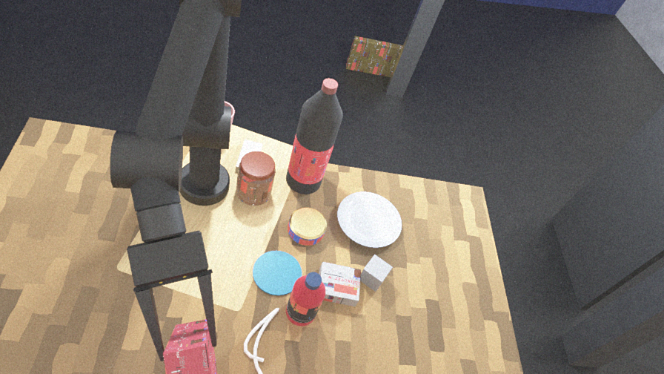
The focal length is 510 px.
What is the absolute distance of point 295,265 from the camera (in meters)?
1.089

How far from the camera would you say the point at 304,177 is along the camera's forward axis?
3.830ft

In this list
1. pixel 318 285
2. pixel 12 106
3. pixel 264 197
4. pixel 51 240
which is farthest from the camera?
pixel 12 106

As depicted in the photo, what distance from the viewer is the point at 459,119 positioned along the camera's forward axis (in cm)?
278.1

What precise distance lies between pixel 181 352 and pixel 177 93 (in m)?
0.367

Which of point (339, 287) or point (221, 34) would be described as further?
point (339, 287)

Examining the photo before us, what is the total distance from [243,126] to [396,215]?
135.9cm

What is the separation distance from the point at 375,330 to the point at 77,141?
796mm

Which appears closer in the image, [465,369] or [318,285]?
[318,285]

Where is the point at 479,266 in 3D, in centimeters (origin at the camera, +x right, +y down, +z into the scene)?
(34.9, 18.9, 119.8)

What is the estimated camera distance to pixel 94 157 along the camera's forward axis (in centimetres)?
115.0

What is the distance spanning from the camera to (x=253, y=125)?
2417 mm

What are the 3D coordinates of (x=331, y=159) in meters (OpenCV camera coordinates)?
(-0.002, -0.132, 2.395)

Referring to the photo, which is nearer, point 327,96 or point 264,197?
point 327,96

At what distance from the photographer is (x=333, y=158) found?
240.1 cm

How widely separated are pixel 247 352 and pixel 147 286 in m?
0.288

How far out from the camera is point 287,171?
47.49 inches

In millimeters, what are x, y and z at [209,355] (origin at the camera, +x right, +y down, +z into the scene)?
(-163, 223, 672)

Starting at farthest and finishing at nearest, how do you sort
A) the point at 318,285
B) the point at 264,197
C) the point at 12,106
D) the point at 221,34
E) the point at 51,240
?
1. the point at 12,106
2. the point at 264,197
3. the point at 51,240
4. the point at 318,285
5. the point at 221,34

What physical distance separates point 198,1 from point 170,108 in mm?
172

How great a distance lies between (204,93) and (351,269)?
0.472 metres

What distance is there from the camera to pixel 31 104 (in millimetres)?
2208

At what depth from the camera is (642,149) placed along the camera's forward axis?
1955 millimetres
